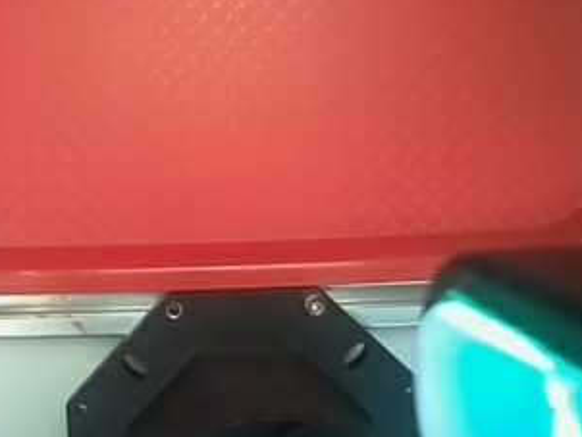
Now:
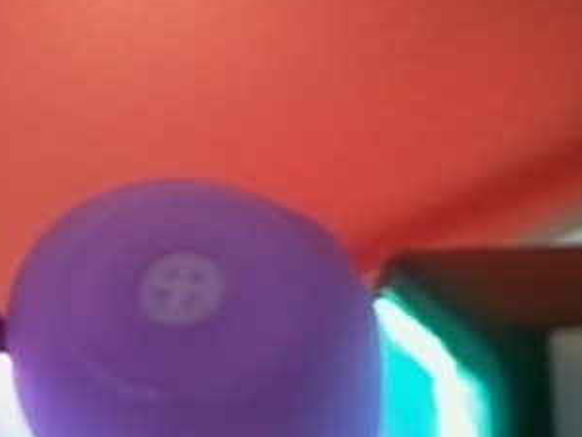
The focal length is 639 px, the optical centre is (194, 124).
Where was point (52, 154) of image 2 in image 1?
[133, 84]
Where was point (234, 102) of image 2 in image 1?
[276, 99]
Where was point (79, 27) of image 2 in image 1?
[189, 4]
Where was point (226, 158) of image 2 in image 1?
[255, 136]
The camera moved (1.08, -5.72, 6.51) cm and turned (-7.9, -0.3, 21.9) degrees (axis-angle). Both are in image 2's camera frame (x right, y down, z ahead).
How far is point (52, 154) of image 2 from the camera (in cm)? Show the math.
Match in image 1: (133, 84)
Lens distortion: small
With the camera's turn undone = (133, 84) rotated by (7.9, 0.3, -21.9) degrees = (108, 22)
Disparity in y = 22 - 154 = -132 px
Pixels from centre = 22 - 124 = -102 px
Depth = (focal length * move down - pixels from centre * move ahead) / disparity = (639 * (-5.72) - (-102) * 6.51) / (-132) = (-3655.08 - (-664.02)) / (-132) = -2991.06 / (-132) = 22.7 cm
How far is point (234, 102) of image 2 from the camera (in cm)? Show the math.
Match in image 1: (276, 99)
Lens distortion: small
With the camera's turn undone = (276, 99) rotated by (7.9, 0.3, -21.9) degrees = (248, -18)
Disparity in y = -18 - 102 = -120 px
Pixels from centre = -18 - 124 = -142 px
Depth = (focal length * move down - pixels from centre * move ahead) / disparity = (639 * (-5.72) - (-142) * 6.51) / (-120) = (-3655.08 - (-924.42)) / (-120) = -2730.66 / (-120) = 22.8 cm
